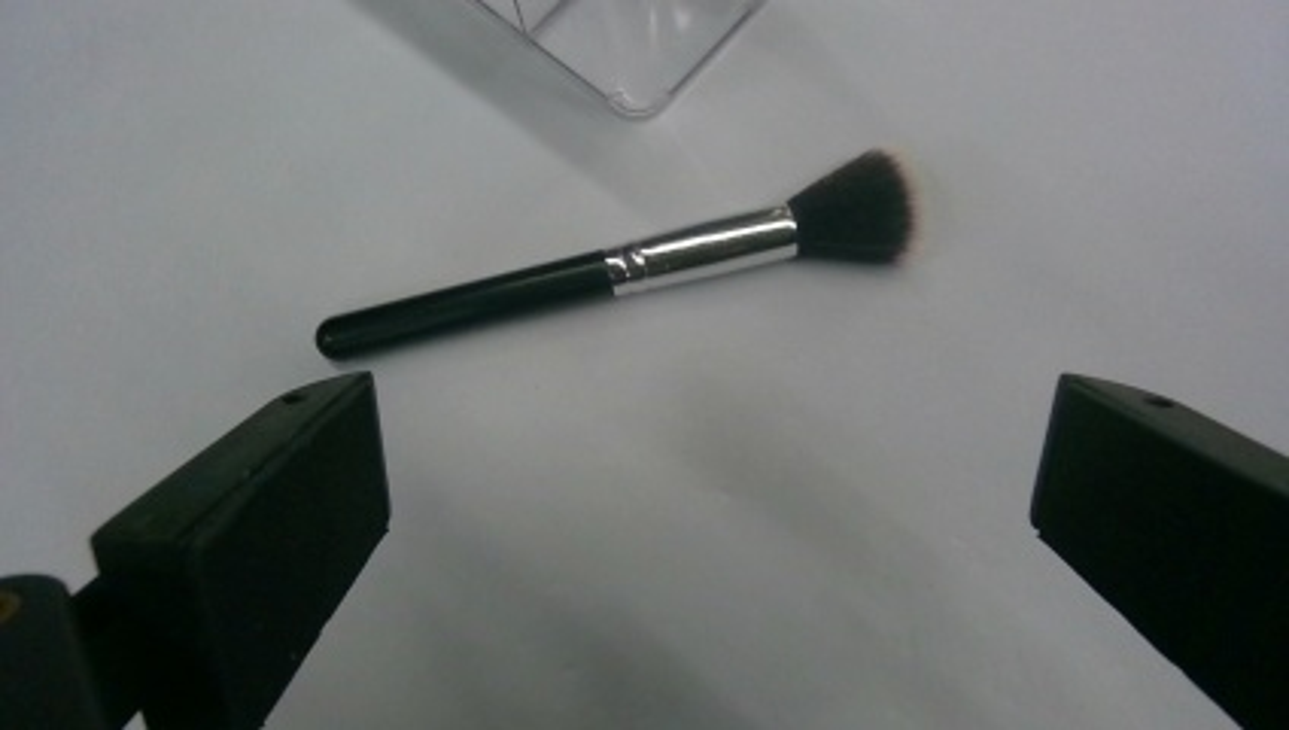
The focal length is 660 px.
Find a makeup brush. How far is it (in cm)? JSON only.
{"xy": [843, 220], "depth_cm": 15.8}
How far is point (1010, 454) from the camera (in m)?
0.15
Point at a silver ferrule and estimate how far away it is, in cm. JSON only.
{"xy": [731, 244], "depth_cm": 15.9}
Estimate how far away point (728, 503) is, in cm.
15.6
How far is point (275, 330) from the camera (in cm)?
17.1
